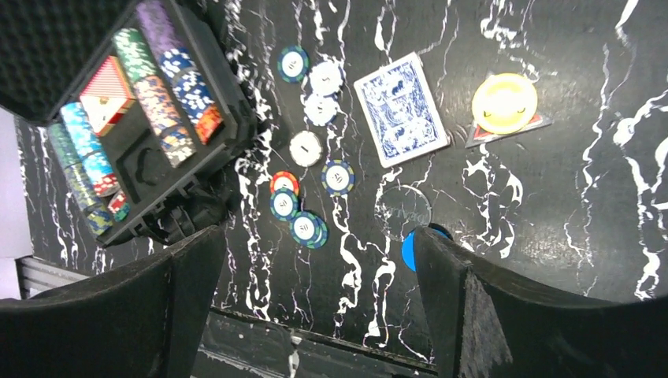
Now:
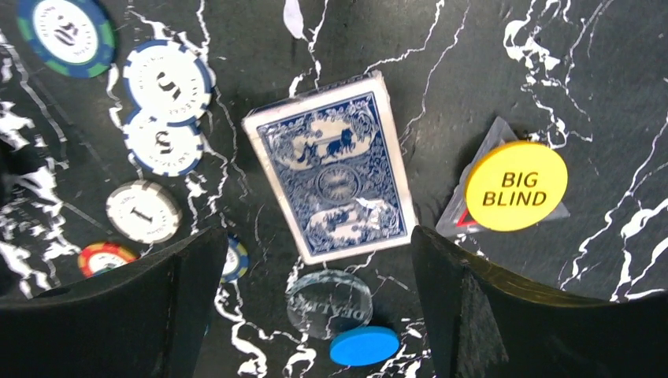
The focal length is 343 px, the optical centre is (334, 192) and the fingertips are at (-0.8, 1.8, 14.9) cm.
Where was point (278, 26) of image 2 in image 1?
[373, 46]
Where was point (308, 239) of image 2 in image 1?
[383, 148]
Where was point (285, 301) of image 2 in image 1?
[374, 211]
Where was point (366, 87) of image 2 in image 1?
[408, 57]
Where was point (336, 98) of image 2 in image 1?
[394, 64]
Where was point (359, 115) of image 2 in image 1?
[405, 71]
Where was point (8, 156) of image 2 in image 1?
[258, 125]
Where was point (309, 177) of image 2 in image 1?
[383, 109]
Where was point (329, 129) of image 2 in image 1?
[392, 81]
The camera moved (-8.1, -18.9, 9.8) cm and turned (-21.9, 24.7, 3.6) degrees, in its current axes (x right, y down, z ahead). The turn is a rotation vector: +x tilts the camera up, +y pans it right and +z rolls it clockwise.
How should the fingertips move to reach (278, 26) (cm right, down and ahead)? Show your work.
Match in image 1: (373, 46)
Lens distortion: small
With the camera's turn undone = (373, 46) rotated by (21.9, -24.7, -3.6) degrees = (189, -167)
Parallax in y = -167 − 26 = -193 px
Pixels from centre = -167 − 192 = -359 px
Depth = (focal length × move down − pixels from centre × move ahead) / parallax = (343 × (-18.9) − (-359) × 9.8) / (-193) = (-6482.7 − (-3518.2)) / (-193) = -2964.5 / (-193) = 15.4 cm
Right of the camera = (x − centre x) × depth / focal length = (278 − 334) × 15.4 / 343 = -2.5 cm
Down from the camera = (y − centre y) × depth / focal length = (26 − 192) × 15.4 / 343 = -7.5 cm
Offset = (right, down, depth) − fingertips = (-2.5, -7.5, 15.4) − (-0.8, 1.8, 14.9) = (-1.7, -9.3, 0.5) cm
Between the fingers? no
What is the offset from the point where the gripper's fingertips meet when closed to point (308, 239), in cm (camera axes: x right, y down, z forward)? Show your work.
Match in image 1: (383, 148)
Lens distortion: small
With the camera's turn undone = (383, 148) rotated by (21.9, -24.7, -3.6) degrees = (218, -5)
Parallax in y = -5 − 239 = -244 px
Pixels from centre = -5 − 192 = -197 px
Depth = (focal length × move down − pixels from centre × move ahead) / parallax = (343 × (-18.9) − (-197) × 9.8) / (-244) = (-6482.7 − (-1930.6)) / (-244) = -4552.1 / (-244) = 18.7 cm
Right of the camera = (x − centre x) × depth / focal length = (308 − 334) × 18.7 / 343 = -1.4 cm
Down from the camera = (y − centre y) × depth / focal length = (239 − 192) × 18.7 / 343 = 2.6 cm
Offset = (right, down, depth) − fingertips = (-1.4, 2.6, 18.7) − (-0.8, 1.8, 14.9) = (-0.6, 0.8, 3.8) cm
Between the fingers? no
